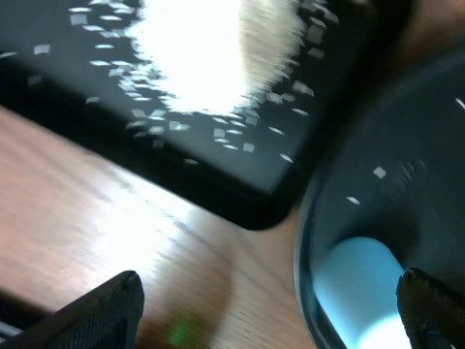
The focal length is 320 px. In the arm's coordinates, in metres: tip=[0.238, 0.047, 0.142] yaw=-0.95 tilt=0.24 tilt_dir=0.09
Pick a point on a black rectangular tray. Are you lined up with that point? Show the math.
Black rectangular tray: at (246, 184)
Where the gripper would land: (246, 170)
Offset right in the image ≈ -0.001 m
Offset up in the image ≈ -0.012 m
Image right, in the arm's axes = (cos(yaw), sin(yaw)) = (cos(-0.95), sin(-0.95)) = (0.582, -0.813)
Image up, in the arm's axes = (-sin(yaw), cos(yaw)) = (0.813, 0.582)
Move = offset right · image right + offset up · image up = -0.001 · (0.582, -0.813) + (-0.012) · (0.813, 0.582) = (-0.010, -0.006) m
New position = tip + move = (0.238, 0.047) + (-0.010, -0.006) = (0.228, 0.041) m
Length of the move = √((-0.010)² + (-0.006)²) = 0.012 m
Lined up (within 0.02 m)? 0.012 < 0.02, so yes
